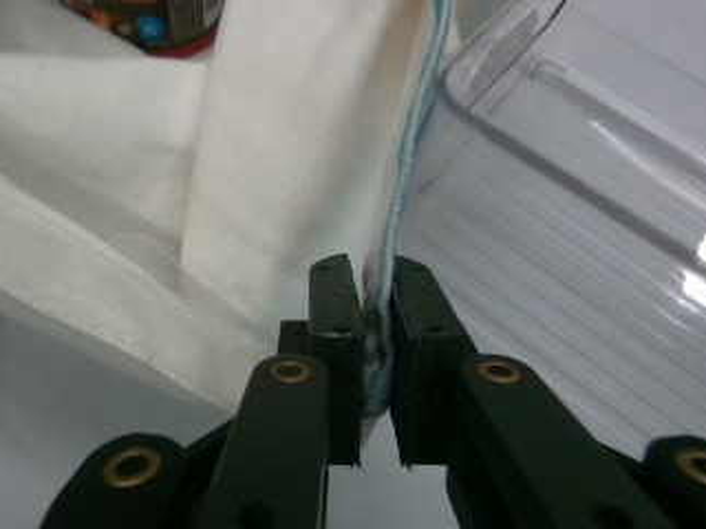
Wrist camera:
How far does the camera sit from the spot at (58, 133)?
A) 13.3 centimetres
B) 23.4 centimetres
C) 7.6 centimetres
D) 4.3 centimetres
A
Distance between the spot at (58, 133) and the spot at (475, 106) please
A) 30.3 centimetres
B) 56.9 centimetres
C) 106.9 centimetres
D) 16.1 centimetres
D
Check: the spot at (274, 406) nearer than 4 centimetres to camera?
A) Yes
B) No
B
